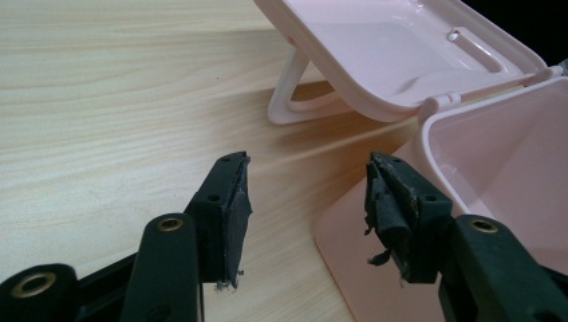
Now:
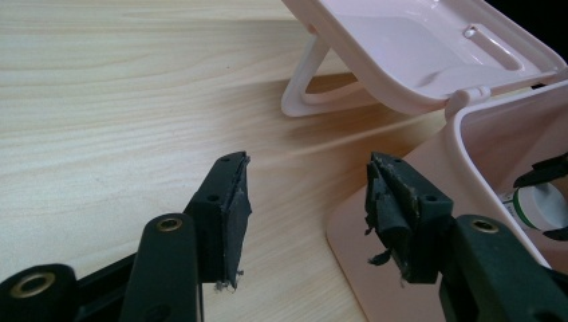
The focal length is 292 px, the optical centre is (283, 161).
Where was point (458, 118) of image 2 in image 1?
[427, 125]
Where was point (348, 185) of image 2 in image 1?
[338, 189]
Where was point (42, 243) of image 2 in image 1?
[37, 255]
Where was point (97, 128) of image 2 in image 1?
[90, 142]
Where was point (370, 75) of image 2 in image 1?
[344, 85]
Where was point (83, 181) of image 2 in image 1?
[77, 194]
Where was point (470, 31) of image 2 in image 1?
[454, 35]
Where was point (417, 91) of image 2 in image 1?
[387, 100]
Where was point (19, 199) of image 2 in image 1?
[15, 213]
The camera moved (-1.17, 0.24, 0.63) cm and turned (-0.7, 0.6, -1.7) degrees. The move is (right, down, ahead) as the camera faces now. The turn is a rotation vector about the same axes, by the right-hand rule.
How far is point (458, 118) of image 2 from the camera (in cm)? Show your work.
Match in image 1: (427, 125)
Lens distortion: small
With the camera's turn undone = (427, 125) rotated by (0.7, -0.6, 1.7) degrees = (424, 126)
Disparity in x = 424 - 458 = -34 px
Pixels from centre = 424 - 283 = 141 px
Depth = (focal length * move right - pixels from centre * move ahead) / disparity = (292 * (-1.17) - 141 * 0.63) / (-34) = (-341.64 - 88.83) / (-34) = -430.47 / (-34) = 12.7 cm
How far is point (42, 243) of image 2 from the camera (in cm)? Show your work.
Match in image 1: (37, 255)
Lens distortion: small
With the camera's turn undone = (37, 255) rotated by (0.7, -0.6, 1.7) degrees = (30, 244)
Disparity in x = 30 - 42 = -12 px
Pixels from centre = 30 - 283 = -253 px
Depth = (focal length * move right - pixels from centre * move ahead) / disparity = (292 * (-1.17) - (-253) * 0.63) / (-12) = (-341.64 - (-159.39)) / (-12) = -182.25 / (-12) = 15.2 cm
